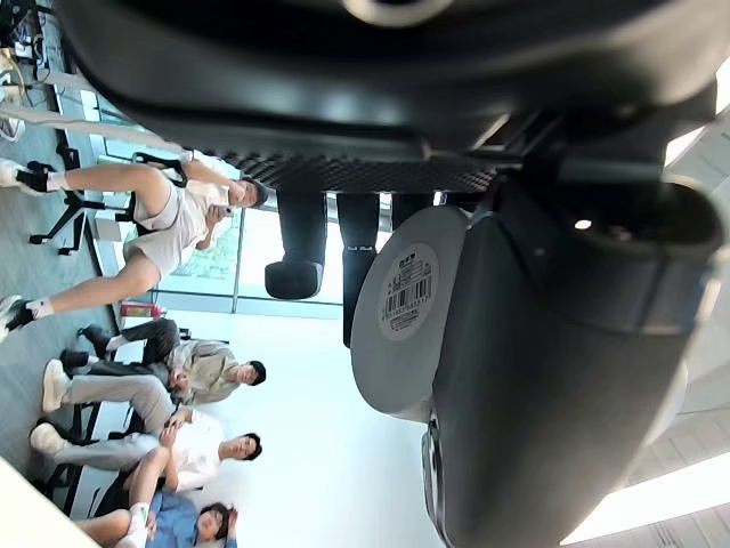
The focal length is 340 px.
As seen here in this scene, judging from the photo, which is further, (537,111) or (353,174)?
(353,174)

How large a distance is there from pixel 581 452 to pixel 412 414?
0.04m

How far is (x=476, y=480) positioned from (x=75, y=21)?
0.280ft

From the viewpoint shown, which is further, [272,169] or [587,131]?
[272,169]

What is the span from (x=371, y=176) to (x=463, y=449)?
60mm

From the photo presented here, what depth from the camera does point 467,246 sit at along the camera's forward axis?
0.06 m

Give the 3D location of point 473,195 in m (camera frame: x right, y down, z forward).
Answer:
(0.031, -0.031, 0.115)

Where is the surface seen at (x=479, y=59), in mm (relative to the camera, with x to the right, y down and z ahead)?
(11, -27, 40)

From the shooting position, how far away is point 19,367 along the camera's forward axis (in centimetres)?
166.8

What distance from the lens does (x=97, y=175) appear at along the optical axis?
1.57 m

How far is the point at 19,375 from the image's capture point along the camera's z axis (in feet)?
5.49

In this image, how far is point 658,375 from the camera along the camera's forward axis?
0.154ft

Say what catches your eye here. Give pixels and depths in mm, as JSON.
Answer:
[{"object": "white sticker", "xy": [406, 299], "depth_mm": 98}]

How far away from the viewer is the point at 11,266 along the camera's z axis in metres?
1.55

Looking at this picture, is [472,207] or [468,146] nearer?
[468,146]

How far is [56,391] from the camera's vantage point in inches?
75.29

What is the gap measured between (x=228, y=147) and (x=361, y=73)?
0.087 ft

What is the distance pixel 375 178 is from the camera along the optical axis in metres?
0.08
